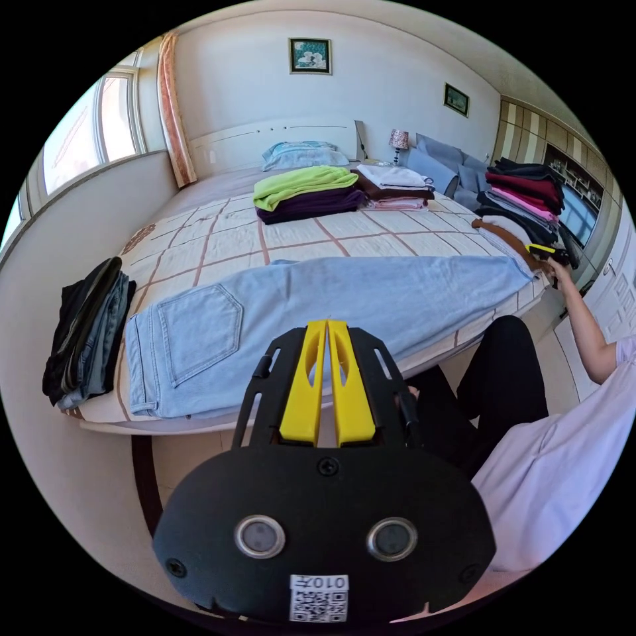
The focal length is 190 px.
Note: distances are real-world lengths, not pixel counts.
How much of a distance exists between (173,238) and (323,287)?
0.99 m

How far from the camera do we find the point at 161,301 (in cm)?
38.9

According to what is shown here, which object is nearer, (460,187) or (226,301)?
(226,301)

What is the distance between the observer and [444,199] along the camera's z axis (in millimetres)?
1191

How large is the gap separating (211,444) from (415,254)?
5.192ft

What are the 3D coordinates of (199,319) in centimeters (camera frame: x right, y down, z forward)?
(-29.1, -1.3, 39.0)

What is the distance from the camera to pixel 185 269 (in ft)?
2.00

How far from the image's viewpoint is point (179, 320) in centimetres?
38.3

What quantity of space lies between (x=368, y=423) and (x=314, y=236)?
0.74 metres

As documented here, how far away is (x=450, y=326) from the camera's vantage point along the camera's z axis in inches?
18.83

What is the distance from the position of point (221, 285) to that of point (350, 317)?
1.087 ft

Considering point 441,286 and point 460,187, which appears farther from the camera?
point 460,187

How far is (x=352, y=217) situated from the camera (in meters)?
0.81

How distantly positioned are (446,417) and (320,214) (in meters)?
0.99

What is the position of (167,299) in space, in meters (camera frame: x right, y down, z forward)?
(-0.407, -0.067, 0.391)

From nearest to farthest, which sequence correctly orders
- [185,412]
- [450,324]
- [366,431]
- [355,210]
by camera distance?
[366,431] < [185,412] < [450,324] < [355,210]

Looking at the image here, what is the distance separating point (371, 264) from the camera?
51.8 cm

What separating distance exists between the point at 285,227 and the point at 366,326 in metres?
0.60

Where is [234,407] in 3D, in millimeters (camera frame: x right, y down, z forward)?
(-180, 170, 342)

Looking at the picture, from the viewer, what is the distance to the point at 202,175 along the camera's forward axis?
183.4 cm

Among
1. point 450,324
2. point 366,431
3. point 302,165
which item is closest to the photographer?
point 366,431

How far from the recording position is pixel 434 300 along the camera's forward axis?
0.49 metres
